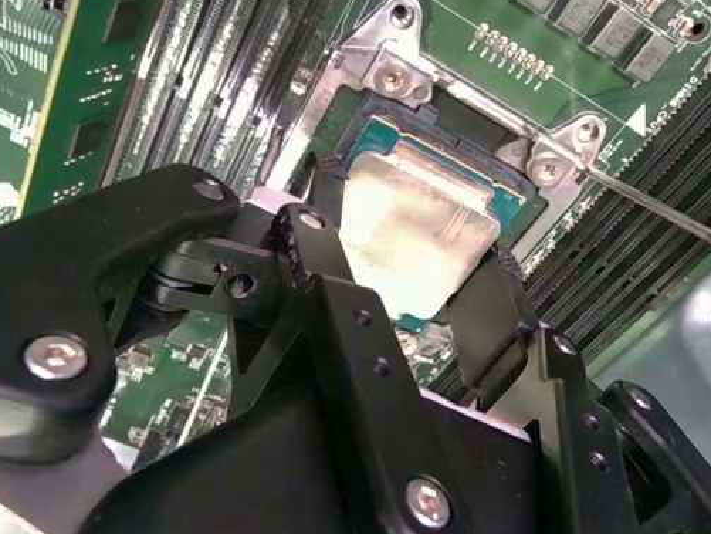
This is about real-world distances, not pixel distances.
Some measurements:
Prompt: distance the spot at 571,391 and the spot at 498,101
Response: 0.075 m

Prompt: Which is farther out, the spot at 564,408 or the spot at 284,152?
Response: the spot at 284,152

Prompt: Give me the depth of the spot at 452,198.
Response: 0.138 m

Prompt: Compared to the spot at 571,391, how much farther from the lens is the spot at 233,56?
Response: 0.036 m

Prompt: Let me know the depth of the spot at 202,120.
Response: 0.144 m

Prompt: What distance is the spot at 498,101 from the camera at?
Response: 0.139 m

